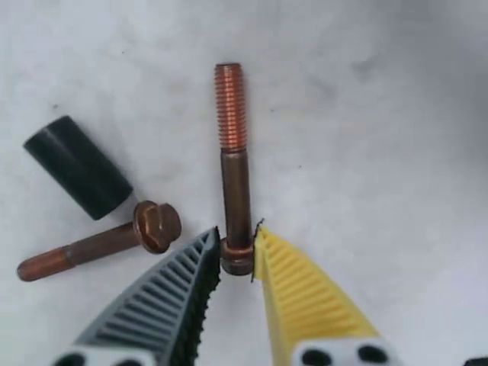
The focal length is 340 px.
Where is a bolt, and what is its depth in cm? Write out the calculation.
Pixel: (232, 152)
Edges: (230, 63), (238, 275)
Size in pixels = √((238 - 230)² + (275 - 63)²) = 212 px
True size ≈ 7.5 cm
Depth = focal length · true size / size in pixels = 340 · 7.5 / 212 = 12.0 cm
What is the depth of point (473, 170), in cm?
12.7
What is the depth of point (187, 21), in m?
0.118
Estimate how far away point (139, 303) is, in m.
0.090
